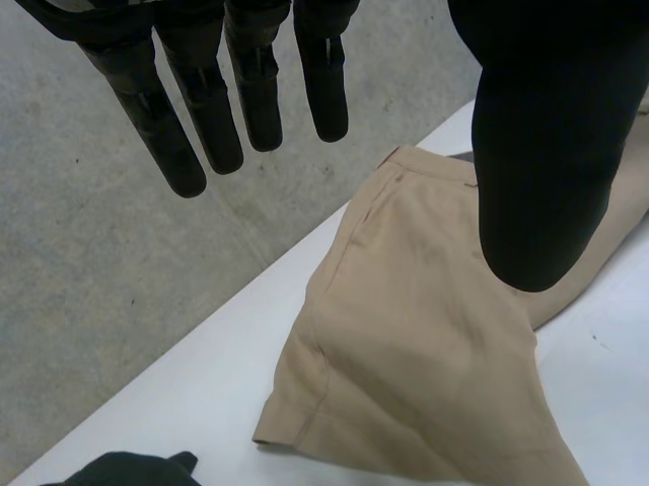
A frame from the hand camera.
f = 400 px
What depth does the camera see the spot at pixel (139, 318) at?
Around 0.642 metres.
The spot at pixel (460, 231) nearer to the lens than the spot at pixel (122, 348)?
Yes.
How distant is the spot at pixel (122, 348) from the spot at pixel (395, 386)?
Around 0.508 metres.
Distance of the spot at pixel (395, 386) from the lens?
Around 0.298 metres.
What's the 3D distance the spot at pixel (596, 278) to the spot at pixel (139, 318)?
Around 0.621 metres.
